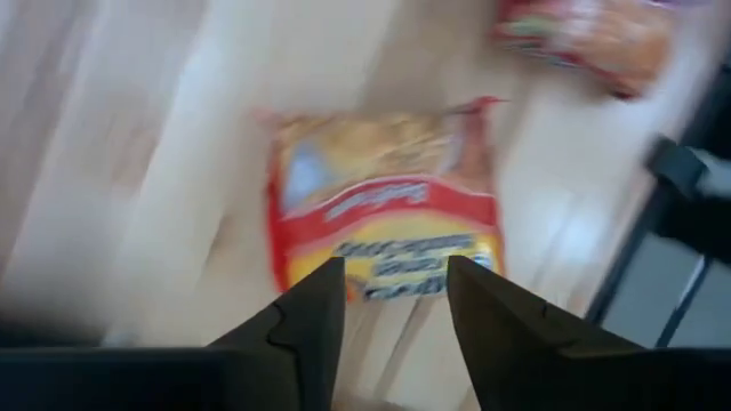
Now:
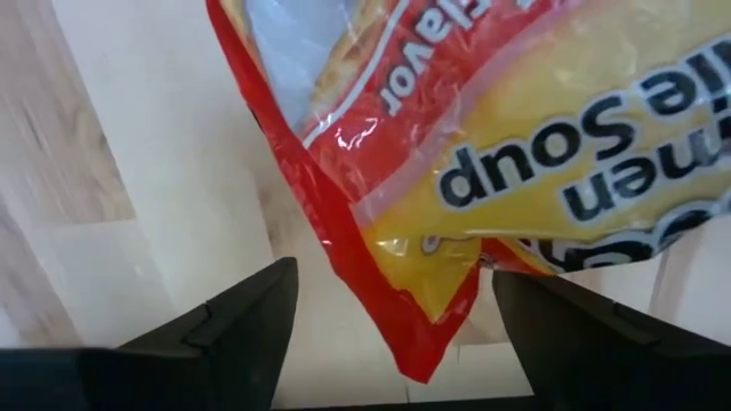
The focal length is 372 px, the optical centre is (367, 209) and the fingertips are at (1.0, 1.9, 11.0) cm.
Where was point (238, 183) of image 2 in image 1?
[213, 209]
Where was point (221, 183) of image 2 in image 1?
[206, 203]
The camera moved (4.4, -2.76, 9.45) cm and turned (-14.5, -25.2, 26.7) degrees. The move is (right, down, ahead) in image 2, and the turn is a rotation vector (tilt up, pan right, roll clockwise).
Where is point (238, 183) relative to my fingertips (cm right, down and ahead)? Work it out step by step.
Match in image 1: (213, 209)
Lens distortion: small
Without the rotation = (213, 209) rotated by (14.5, 25.2, -26.7) degrees = (373, 148)
Parallax in x = 373 - 238 = 135 px
Pixels from centre = 373 - 367 = 6 px
Depth = (focal length * move right - pixels from centre * move ahead) / parallax = (372 * 4.4 - 6 * 9.45) / 135 = (1636.8 - 56.7) / 135 = 1580.1 / 135 = 11.7 cm
Right of the camera = (x - centre x) * depth / focal length = (238 - 367) * 11.7 / 372 = -4.1 cm
Down from the camera = (y - centre y) * depth / focal length = (183 - 209) * 11.7 / 372 = -0.8 cm
Offset = (right, down, depth) - fingertips = (-4.1, -0.8, 11.7) - (1.0, 1.9, 11.0) = (-5.1, -2.7, 0.7) cm
Between the fingers? no
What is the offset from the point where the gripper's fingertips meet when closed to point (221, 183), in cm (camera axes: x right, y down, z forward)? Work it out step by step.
Match in image 1: (206, 203)
Lens distortion: small
Without the rotation = (206, 203) rotated by (14.5, 25.2, -26.7) degrees = (365, 146)
Parallax in x = 365 - 221 = 144 px
Pixels from centre = 365 - 367 = -2 px
Depth = (focal length * move right - pixels from centre * move ahead) / parallax = (372 * 4.4 - (-2) * 9.45) / 144 = (1636.8 - (-18.9)) / 144 = 1655.7 / 144 = 11.5 cm
Right of the camera = (x - centre x) * depth / focal length = (221 - 367) * 11.5 / 372 = -4.5 cm
Down from the camera = (y - centre y) * depth / focal length = (183 - 209) * 11.5 / 372 = -0.8 cm
Offset = (right, down, depth) - fingertips = (-4.5, -0.8, 11.5) - (1.0, 1.9, 11.0) = (-5.5, -2.7, 0.5) cm
Between the fingers? no
